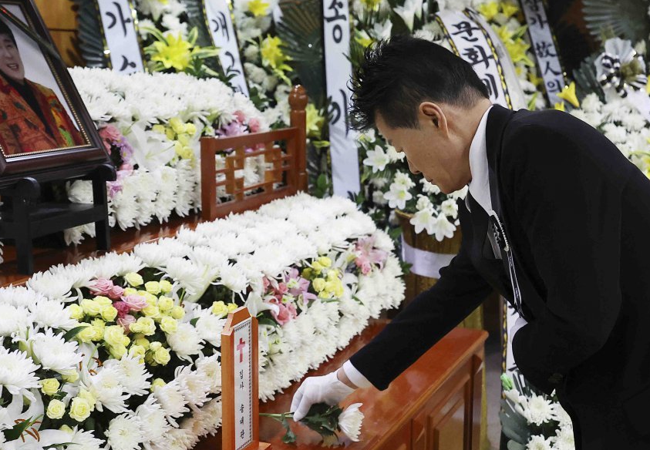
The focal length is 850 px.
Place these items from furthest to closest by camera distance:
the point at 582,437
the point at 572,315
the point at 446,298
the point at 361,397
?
the point at 361,397
the point at 446,298
the point at 582,437
the point at 572,315

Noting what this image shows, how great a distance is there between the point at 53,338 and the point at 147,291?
0.29 metres

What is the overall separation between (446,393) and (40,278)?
1.21m

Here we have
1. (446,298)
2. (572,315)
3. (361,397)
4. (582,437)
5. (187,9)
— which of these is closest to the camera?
(572,315)

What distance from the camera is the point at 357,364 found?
5.76ft

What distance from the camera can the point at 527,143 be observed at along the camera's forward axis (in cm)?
122

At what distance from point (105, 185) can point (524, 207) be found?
1.07 meters

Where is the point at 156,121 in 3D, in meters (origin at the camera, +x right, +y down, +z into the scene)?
(-0.45, -0.28, 2.26)

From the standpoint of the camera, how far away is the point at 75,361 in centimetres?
136

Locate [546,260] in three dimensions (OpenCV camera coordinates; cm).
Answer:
(31, 5, 121)

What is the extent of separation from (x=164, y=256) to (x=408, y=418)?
72 centimetres

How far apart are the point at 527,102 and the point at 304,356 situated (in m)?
1.88

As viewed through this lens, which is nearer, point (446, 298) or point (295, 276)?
point (446, 298)

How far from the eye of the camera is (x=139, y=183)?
2.15 m

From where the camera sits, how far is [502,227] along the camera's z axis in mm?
1329

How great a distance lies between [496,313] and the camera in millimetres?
4277

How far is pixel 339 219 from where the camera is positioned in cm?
251

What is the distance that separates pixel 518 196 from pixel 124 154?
3.93 ft

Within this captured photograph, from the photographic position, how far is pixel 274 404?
2.01 meters

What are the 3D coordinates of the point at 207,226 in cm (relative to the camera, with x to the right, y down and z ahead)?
(-30, 0, 215)

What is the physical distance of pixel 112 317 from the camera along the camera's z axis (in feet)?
4.93

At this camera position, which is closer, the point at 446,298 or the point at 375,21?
the point at 446,298

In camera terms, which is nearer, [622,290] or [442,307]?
[622,290]
